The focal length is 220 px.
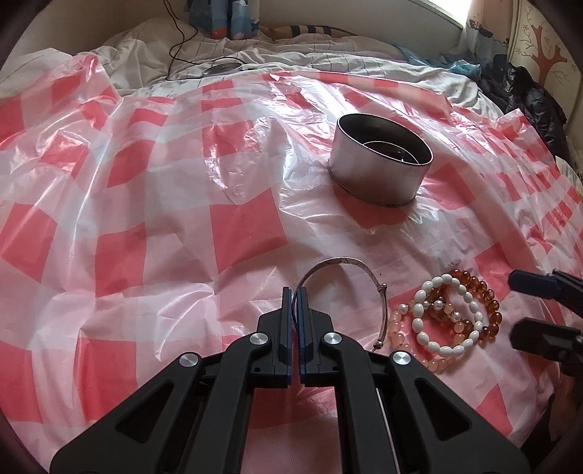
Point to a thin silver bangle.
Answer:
[342, 266]

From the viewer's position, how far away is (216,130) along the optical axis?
213mm

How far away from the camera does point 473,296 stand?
0.137 metres

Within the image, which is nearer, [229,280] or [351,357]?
[351,357]

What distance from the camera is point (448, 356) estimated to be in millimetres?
105

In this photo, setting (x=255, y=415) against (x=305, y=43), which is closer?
(x=255, y=415)

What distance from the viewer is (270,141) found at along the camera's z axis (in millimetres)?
211

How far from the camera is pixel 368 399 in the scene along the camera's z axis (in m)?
0.049

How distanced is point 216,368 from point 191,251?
0.324 ft

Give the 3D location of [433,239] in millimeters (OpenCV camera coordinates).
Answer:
(124, 1, 165)

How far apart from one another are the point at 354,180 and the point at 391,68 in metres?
0.635

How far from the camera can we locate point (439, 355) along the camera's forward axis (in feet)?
0.355

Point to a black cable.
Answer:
(183,42)

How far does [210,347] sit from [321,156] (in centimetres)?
19.4

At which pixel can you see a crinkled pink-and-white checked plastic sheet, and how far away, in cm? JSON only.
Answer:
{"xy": [164, 204], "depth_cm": 16.0}

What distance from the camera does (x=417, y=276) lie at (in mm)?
146

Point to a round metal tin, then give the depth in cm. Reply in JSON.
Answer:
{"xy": [379, 157], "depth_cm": 15.7}

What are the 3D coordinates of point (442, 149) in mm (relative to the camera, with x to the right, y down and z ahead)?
(188, -108, 214)

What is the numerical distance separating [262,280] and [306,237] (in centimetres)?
4.1

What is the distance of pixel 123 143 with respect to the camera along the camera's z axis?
19.9cm
